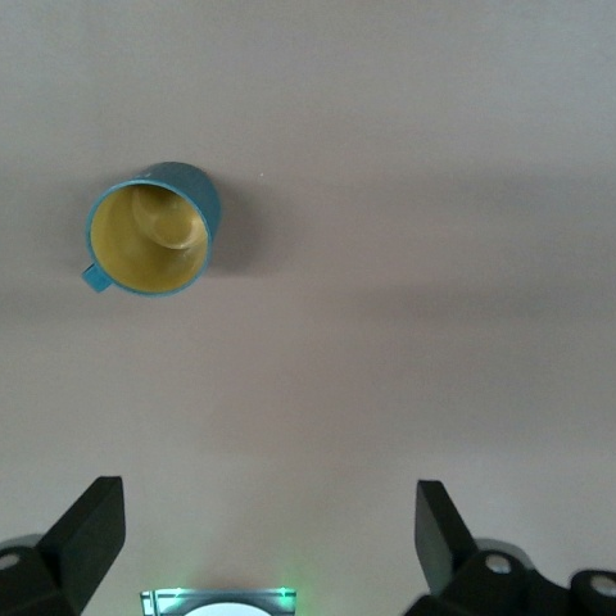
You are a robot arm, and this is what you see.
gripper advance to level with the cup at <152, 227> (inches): 10.9
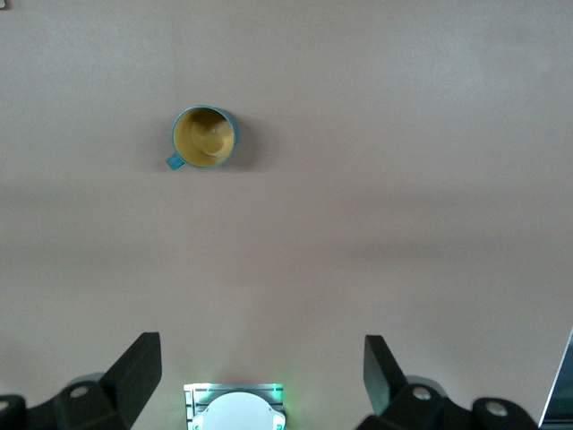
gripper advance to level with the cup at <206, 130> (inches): 15.6
